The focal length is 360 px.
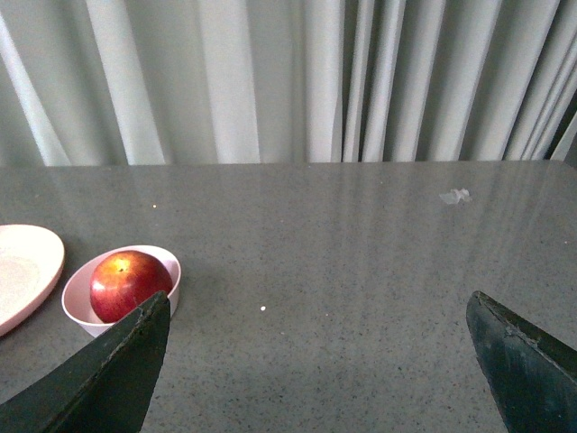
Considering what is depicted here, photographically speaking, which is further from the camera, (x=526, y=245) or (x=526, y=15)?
(x=526, y=15)

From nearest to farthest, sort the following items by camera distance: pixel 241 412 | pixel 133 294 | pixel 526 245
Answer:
pixel 241 412, pixel 133 294, pixel 526 245

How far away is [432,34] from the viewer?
582 millimetres

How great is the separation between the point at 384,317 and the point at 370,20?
459mm

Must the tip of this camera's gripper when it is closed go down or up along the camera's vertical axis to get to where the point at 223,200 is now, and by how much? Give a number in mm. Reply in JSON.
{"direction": "up", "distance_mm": 57}

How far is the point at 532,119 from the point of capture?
674 mm

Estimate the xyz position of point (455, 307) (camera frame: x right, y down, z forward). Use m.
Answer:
(0.192, 0.099, 0.410)

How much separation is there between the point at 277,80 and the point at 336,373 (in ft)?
1.673

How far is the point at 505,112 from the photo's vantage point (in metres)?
0.669

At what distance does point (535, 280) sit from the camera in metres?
0.446

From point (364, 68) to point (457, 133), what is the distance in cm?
23.3

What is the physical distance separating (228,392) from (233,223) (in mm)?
283

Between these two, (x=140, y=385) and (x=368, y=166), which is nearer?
(x=140, y=385)

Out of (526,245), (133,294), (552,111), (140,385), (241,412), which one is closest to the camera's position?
(140,385)

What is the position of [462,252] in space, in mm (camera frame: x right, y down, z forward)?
(242, 44, 496)

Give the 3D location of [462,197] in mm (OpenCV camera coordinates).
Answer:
(307, -42, 630)

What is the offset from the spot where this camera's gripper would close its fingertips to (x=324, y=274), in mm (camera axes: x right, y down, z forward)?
(37, 46, 358)

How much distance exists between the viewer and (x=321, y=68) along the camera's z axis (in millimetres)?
618

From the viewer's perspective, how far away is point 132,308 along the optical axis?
1.119 ft

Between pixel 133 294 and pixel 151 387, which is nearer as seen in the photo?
pixel 151 387

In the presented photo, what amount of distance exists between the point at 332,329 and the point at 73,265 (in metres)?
0.350

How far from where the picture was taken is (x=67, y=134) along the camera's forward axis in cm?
70.9

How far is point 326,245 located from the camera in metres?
0.509

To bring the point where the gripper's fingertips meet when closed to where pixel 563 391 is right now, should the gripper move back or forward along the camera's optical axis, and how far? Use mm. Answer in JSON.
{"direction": "back", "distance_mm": 31}

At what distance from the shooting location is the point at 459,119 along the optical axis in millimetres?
677

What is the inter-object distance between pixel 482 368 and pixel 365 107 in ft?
2.109

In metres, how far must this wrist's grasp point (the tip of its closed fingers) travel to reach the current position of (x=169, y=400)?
0.282
